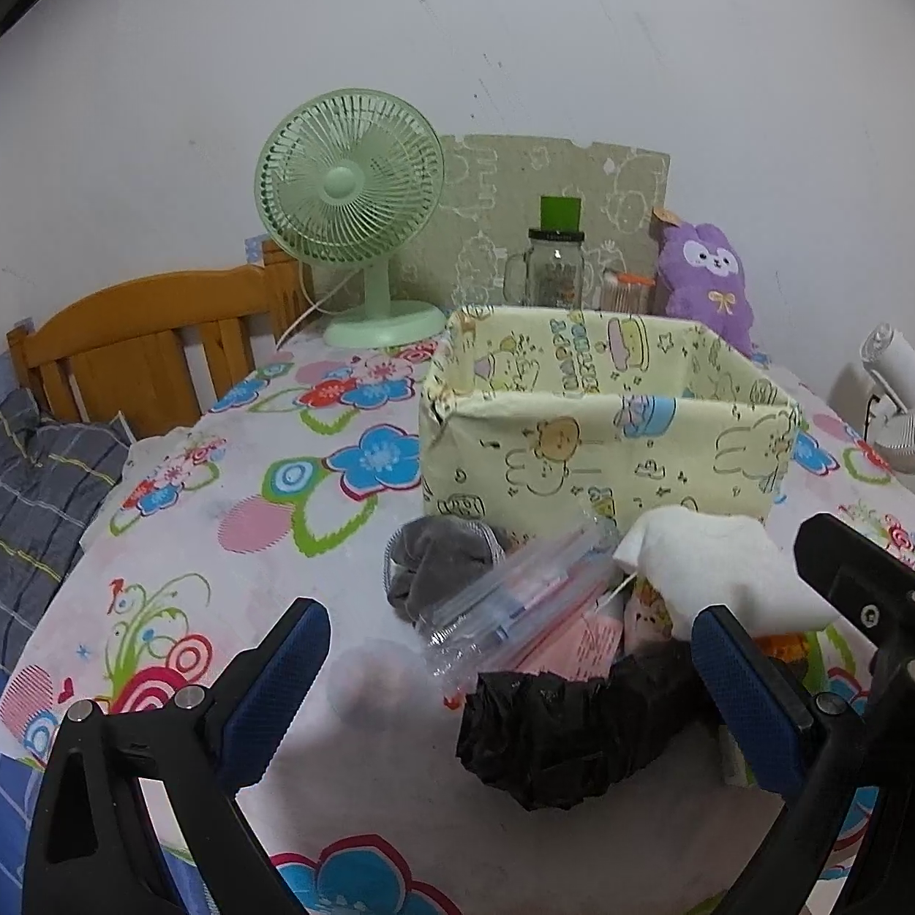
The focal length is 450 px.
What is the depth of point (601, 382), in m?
0.337
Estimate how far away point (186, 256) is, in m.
0.571
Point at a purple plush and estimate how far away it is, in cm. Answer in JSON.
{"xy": [710, 278], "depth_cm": 53.4}
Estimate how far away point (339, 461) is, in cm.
31.6
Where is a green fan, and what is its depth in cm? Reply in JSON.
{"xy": [352, 212], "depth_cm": 39.2}
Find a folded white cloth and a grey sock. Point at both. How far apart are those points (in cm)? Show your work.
Folded white cloth: at (716, 571), depth ~ 15.1 cm
Grey sock: at (431, 557), depth ~ 18.2 cm
Difference in the image plane ~ 10.8 cm
Depth difference = 18.2 - 15.1 = 3.1 cm
Total distance = sqrt(difference in the image plane**2 + depth difference**2) = sqrt(10.8**2 + 3.1**2) = 11.2 cm
